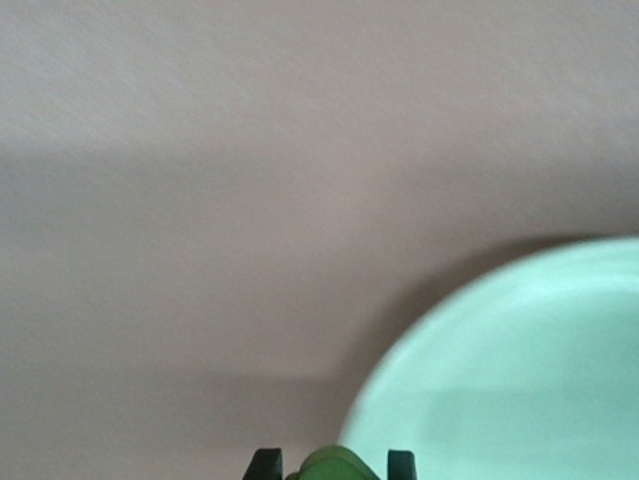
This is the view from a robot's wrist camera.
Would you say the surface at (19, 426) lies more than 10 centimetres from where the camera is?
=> Yes.
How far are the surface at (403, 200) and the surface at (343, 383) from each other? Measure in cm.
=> Approximately 7.4 centimetres.
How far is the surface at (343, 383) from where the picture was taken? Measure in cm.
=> Approximately 21.5 centimetres.
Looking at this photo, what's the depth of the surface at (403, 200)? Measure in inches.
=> Approximately 7.9 inches.
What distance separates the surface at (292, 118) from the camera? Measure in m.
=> Approximately 0.199 metres.
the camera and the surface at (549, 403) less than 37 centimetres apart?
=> Yes.
